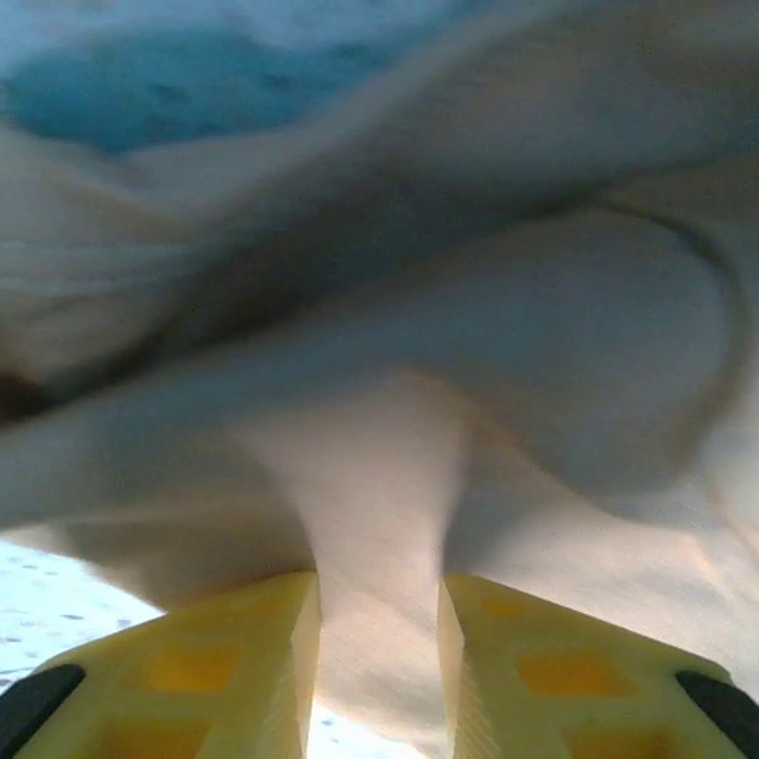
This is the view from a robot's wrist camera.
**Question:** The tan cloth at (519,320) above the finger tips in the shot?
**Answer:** yes

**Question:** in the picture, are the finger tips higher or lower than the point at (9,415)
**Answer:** lower

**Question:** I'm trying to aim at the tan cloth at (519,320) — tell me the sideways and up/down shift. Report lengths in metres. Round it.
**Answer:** right 0.02 and up 0.05

